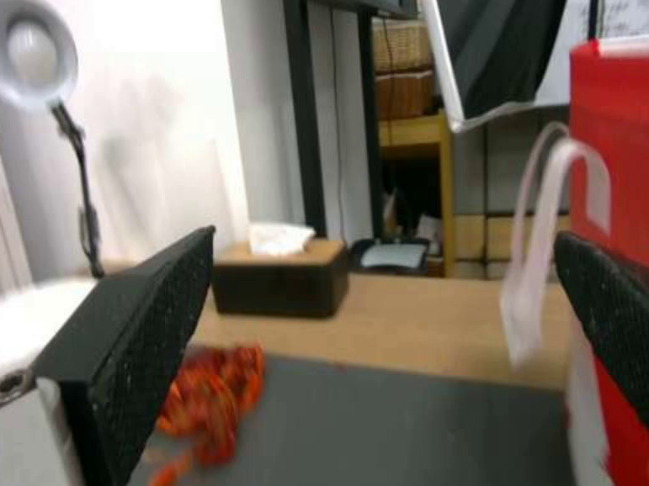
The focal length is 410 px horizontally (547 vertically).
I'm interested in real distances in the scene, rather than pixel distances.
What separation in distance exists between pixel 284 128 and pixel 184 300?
0.912m

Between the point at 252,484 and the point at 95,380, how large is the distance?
0.418 metres

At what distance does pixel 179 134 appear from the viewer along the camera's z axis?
2.879 ft

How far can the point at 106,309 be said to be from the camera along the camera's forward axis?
0.085 meters

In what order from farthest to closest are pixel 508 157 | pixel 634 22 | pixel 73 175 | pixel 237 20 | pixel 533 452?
pixel 508 157 → pixel 634 22 → pixel 73 175 → pixel 237 20 → pixel 533 452

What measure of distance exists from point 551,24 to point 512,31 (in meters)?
0.186

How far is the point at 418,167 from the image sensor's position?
7.877ft

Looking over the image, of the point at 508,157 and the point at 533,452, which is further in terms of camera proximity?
the point at 508,157

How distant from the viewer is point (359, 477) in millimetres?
431

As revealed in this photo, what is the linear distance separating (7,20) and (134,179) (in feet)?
1.249

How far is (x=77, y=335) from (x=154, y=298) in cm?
1.4

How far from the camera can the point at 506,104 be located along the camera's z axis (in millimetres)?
999

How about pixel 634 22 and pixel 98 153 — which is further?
pixel 634 22

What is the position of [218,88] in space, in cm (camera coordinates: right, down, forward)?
(-20.9, -23.0, 81.3)

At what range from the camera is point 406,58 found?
2.186 metres

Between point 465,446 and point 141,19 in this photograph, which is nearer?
point 465,446

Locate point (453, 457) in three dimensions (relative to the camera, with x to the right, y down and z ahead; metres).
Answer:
(0.136, 0.170, 0.428)

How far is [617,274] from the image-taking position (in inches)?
3.49

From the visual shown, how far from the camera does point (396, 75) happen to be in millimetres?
2227

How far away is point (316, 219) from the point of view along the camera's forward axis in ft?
3.127

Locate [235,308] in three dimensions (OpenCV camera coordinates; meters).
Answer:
(-0.154, 0.085, 0.726)

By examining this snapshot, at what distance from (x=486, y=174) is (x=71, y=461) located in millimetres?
2681

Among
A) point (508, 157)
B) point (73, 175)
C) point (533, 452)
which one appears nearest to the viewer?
point (533, 452)
